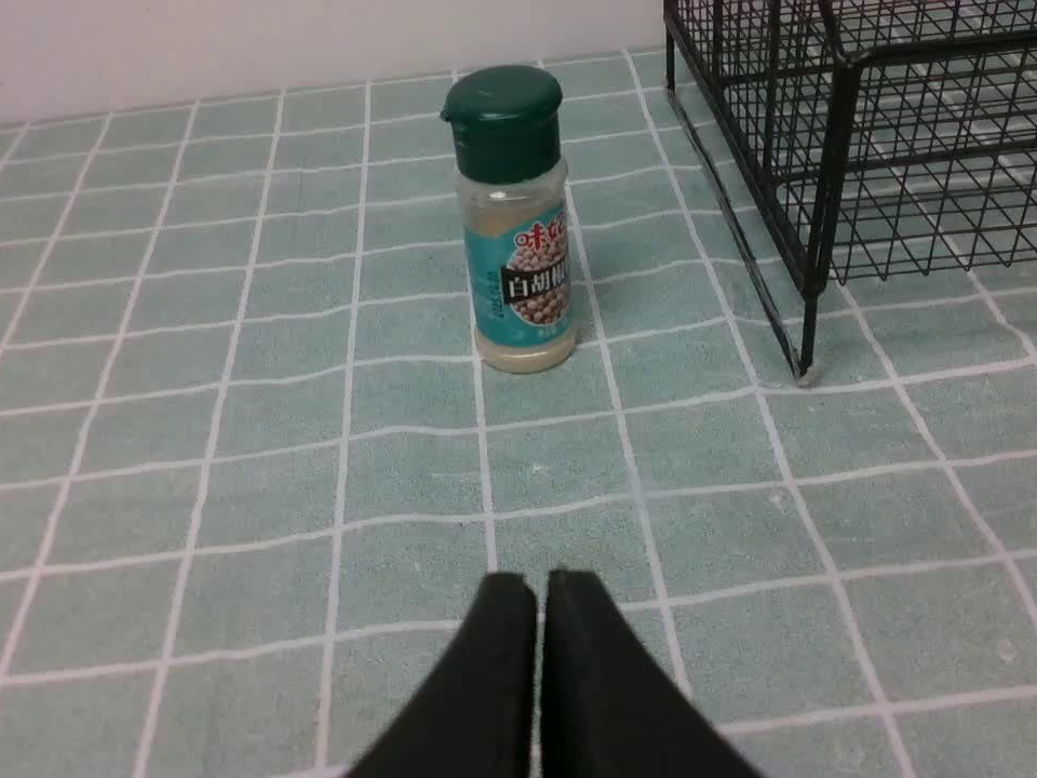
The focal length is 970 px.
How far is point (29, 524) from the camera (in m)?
0.32
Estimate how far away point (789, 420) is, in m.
0.33
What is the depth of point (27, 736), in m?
0.26
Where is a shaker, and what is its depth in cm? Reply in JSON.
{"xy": [515, 223], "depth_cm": 31.8}
